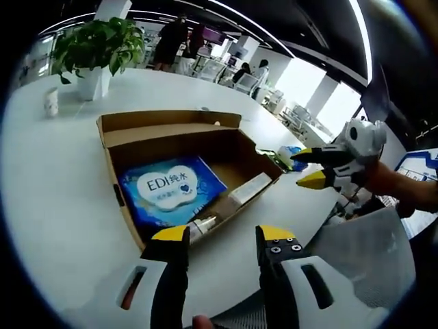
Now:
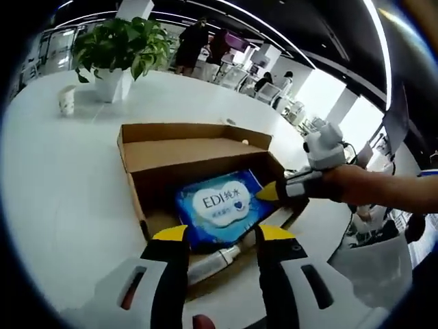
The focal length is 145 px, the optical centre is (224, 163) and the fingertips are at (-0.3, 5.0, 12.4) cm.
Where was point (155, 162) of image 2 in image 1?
[131, 139]
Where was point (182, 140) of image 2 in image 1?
[158, 126]
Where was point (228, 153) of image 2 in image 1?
[199, 130]
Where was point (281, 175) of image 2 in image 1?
[251, 149]
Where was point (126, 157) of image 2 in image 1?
[104, 138]
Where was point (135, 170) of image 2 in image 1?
[113, 145]
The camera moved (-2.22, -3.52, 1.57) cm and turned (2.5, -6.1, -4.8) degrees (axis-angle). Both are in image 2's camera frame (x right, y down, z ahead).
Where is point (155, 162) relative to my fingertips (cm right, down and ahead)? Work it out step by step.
Same point in image 1: (131, 139)
Lens distortion: too large to triangulate
Estimated depth ≈ 18.2 cm
Right of the camera ≈ -9.5 cm
Down from the camera ≈ -0.1 cm
From the fingertips = (right, down, depth) - fingertips = (-9.5, -0.1, 18.2) - (-0.3, 5.0, 12.4) = (-9.2, -5.1, 5.8) cm
Between the fingers? no
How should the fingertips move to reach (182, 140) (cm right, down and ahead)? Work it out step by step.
Same point in image 1: (158, 126)
Lens distortion: too large to triangulate
Estimated depth ≈ 32.2 cm
Right of the camera ≈ -9.7 cm
Down from the camera ≈ -5.3 cm
From the fingertips = (right, down, depth) - fingertips = (-9.7, -5.3, 32.2) - (-0.3, 5.0, 12.4) = (-9.4, -10.3, 19.8) cm
Between the fingers? no
